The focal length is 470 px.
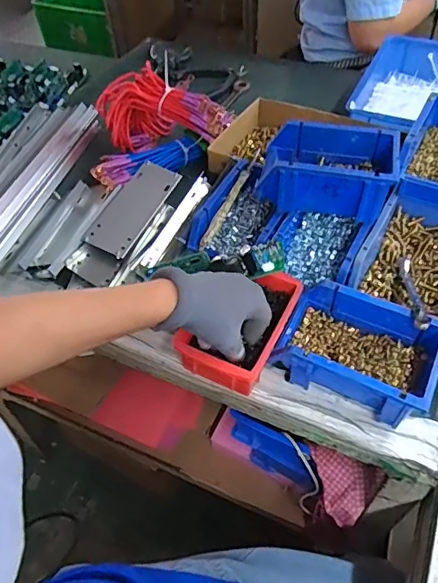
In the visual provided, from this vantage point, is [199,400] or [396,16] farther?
[396,16]

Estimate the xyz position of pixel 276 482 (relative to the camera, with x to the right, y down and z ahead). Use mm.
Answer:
(98, 328, 804)

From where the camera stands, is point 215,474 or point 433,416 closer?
point 433,416

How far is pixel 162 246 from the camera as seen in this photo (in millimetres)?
621

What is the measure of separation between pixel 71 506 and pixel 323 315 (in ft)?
3.126

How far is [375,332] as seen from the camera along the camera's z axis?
20.93 inches

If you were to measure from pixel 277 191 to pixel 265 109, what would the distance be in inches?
11.54

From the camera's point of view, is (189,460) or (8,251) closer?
(8,251)

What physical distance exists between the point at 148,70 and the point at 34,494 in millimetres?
1040

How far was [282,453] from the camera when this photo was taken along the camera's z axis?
0.719 meters

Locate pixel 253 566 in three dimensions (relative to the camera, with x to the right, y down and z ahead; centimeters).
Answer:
(4.1, 32.9, 56.0)

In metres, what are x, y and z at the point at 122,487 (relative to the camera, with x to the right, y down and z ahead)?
(-0.248, 0.503, 1.202)

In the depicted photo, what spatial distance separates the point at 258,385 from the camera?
51.8 cm

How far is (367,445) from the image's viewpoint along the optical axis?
475 mm

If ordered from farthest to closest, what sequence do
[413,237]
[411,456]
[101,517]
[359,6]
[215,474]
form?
[101,517] > [359,6] > [215,474] > [413,237] > [411,456]

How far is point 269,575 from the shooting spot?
54.6 centimetres

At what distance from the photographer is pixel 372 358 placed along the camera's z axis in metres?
0.504

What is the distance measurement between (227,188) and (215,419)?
1.470ft

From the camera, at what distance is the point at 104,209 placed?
65.9 centimetres

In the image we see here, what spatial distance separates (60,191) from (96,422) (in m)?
0.443

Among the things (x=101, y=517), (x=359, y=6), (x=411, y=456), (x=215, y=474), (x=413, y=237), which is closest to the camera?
(x=411, y=456)

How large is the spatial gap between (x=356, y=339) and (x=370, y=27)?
33.09 inches

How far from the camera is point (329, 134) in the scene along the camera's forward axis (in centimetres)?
58.7
